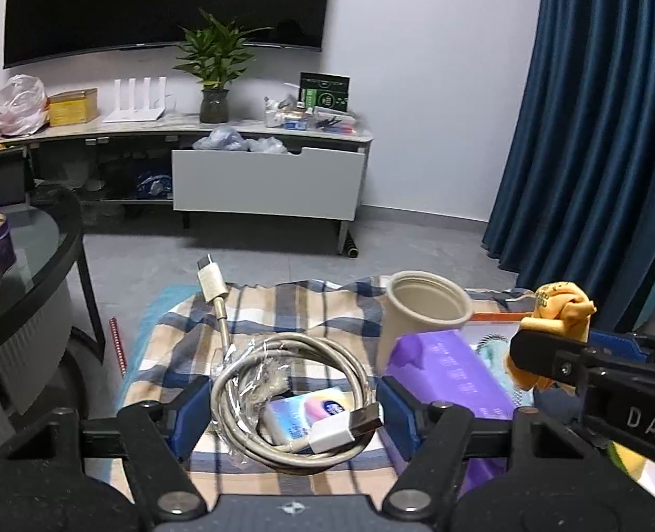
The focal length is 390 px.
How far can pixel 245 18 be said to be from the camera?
1.272m

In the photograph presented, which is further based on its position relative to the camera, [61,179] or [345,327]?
[61,179]

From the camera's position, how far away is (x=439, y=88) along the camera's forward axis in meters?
1.565

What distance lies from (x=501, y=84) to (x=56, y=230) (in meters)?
1.810

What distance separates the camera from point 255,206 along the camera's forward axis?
126.3cm

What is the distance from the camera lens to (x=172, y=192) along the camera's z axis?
1.302 metres

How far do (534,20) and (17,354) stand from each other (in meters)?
2.159

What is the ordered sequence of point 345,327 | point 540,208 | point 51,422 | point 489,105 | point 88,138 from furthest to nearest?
point 489,105
point 540,208
point 88,138
point 345,327
point 51,422

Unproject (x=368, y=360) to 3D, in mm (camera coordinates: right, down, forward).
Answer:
(47, 106, 431)

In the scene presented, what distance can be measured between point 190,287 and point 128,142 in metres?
1.029

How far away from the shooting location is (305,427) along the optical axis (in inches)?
11.87

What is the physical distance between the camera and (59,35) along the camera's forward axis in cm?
114.0

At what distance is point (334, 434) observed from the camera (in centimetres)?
12.0

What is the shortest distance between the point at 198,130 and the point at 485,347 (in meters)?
1.110

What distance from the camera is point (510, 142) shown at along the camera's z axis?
1714 mm

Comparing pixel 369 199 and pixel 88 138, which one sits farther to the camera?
pixel 369 199

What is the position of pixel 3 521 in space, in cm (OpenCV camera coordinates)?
(-5.2, 4.1, 3.6)
